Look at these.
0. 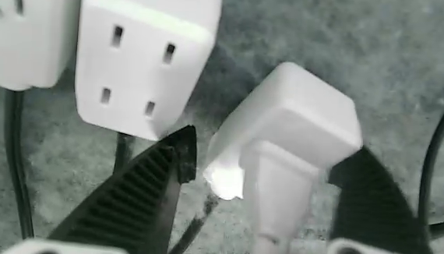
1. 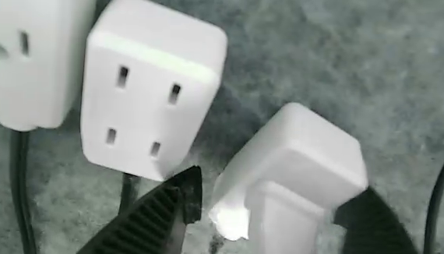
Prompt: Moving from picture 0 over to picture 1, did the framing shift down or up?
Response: Up

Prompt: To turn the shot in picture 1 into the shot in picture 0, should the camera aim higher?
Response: No

